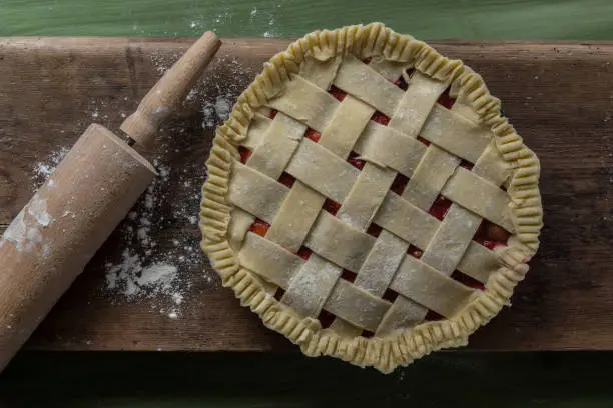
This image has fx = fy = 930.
Along the viewing direction, how far away is point (431, 329), in millimeters?
Answer:
about 693 mm
How far back from the lens is the rolling pin handle, in millimeters?
Answer:
about 697 mm
i need the depth for point (305, 181)
In millimeters, please.
Answer:
about 683 mm
